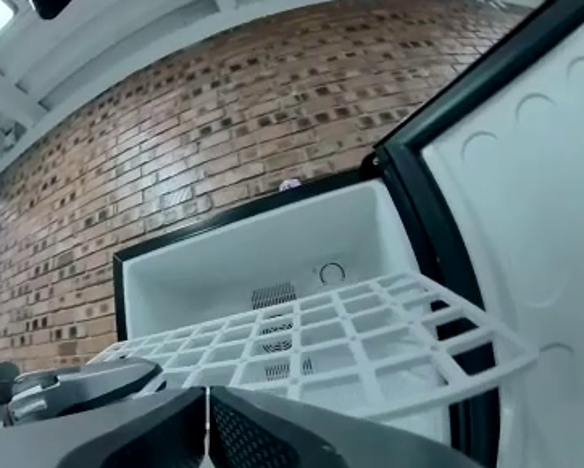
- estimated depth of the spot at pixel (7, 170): 947 mm.
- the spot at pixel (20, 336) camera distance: 554 mm.
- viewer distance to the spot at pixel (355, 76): 873 mm.
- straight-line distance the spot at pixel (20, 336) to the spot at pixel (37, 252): 412 mm.
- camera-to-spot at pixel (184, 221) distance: 701 mm.
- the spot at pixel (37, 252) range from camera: 694 mm.
